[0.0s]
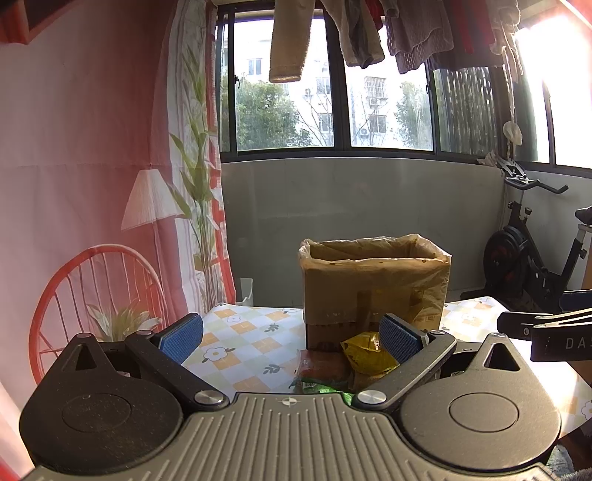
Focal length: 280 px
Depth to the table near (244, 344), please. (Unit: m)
0.64m
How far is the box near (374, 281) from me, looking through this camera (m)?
0.50m
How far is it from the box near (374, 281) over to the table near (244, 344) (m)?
0.34m
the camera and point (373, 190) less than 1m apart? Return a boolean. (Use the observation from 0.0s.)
false
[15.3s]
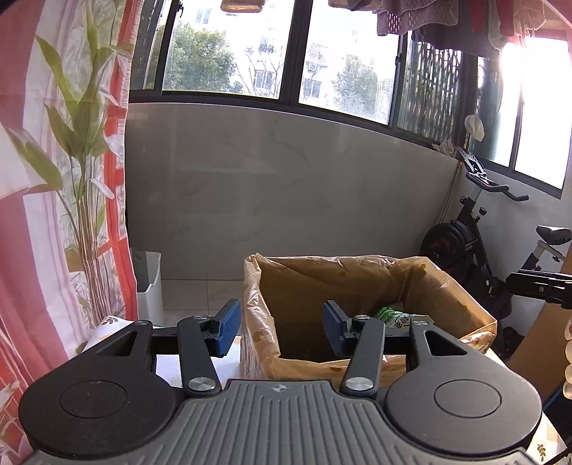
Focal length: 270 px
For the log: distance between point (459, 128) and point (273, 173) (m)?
1.64m
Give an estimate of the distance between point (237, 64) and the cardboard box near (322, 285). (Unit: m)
1.36m
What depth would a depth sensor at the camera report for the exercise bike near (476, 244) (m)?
1.33m
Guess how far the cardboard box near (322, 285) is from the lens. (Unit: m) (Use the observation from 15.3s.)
0.38m
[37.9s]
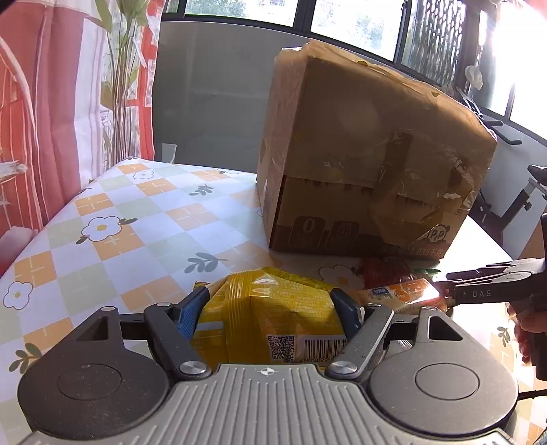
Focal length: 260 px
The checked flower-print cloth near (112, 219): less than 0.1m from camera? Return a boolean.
false
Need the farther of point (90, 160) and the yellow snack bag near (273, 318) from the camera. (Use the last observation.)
point (90, 160)
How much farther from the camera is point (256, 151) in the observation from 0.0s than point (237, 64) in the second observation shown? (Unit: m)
0.53m
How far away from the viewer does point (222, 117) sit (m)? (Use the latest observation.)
1.33m
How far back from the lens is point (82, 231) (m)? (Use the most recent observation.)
0.26m
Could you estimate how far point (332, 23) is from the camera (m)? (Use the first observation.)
1.46m
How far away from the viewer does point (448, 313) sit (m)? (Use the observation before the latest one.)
0.33m
